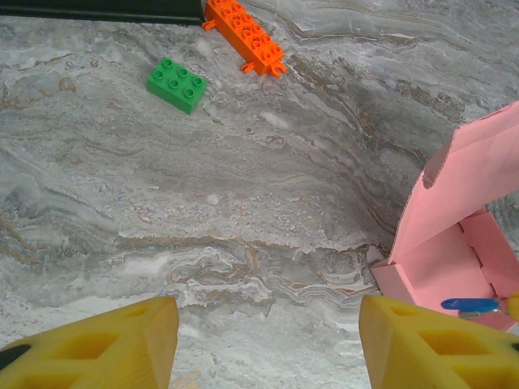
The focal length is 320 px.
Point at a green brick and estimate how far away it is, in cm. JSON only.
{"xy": [172, 83], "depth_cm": 30.0}
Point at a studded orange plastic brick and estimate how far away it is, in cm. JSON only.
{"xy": [225, 15], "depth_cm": 34.1}
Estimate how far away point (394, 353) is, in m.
0.070
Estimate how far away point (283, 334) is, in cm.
28.5
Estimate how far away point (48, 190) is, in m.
0.258
